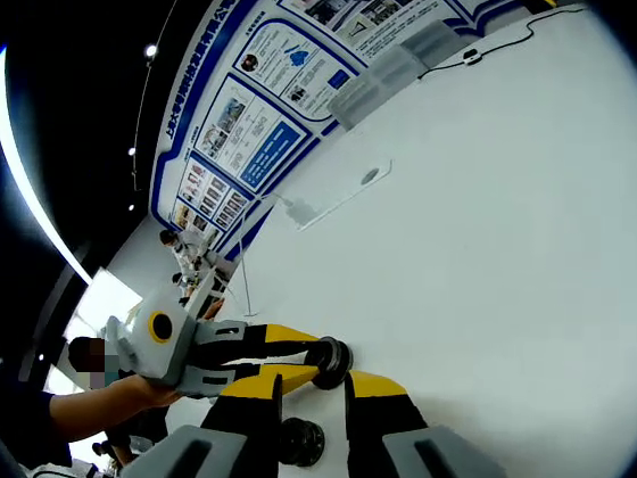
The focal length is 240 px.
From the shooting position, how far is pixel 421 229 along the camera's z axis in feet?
0.702

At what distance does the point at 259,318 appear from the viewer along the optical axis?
38.7cm

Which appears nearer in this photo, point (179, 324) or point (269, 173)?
point (179, 324)

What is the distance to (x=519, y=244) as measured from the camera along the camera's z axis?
0.118 meters

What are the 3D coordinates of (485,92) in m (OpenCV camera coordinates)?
(0.263, -0.241, 0.261)

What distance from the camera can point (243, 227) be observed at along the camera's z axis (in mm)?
3357

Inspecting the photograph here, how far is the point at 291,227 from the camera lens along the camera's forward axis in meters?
0.611

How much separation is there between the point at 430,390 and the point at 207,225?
392.5 centimetres

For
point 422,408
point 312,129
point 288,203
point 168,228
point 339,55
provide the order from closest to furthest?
1. point 422,408
2. point 288,203
3. point 339,55
4. point 312,129
5. point 168,228

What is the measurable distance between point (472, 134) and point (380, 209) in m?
0.160

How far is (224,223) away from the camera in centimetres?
343.5

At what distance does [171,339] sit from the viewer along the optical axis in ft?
0.539

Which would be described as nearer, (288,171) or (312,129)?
(312,129)

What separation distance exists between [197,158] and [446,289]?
3.123 metres

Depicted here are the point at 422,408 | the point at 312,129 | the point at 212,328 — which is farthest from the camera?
the point at 312,129

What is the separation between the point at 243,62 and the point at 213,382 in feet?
7.703

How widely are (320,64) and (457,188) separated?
1.957m

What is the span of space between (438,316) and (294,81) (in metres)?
2.160

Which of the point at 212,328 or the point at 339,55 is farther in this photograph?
the point at 339,55

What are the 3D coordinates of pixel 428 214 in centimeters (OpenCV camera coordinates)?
(10.7, -2.6, 21.9)

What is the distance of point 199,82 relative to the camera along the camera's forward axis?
1.850m

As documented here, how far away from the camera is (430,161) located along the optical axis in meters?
0.278

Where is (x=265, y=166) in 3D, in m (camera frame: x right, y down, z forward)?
(-0.576, -0.803, 2.533)
